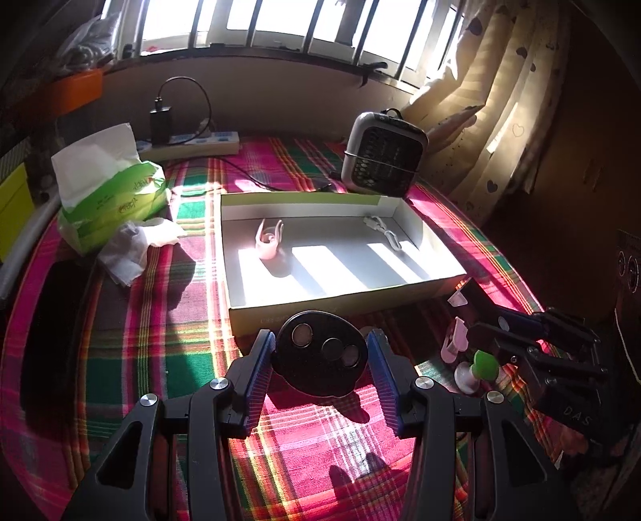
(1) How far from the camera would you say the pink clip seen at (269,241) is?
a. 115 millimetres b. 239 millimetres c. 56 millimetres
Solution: b.
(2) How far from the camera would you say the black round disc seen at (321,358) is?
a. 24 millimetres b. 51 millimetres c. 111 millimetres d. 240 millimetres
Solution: c.
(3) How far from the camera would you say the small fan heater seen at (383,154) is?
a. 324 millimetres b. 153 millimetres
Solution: a.
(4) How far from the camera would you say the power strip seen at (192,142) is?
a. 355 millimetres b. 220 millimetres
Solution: a.
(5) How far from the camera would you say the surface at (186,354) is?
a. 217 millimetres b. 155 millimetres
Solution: b.
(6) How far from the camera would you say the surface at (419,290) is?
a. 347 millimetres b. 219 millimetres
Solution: b.
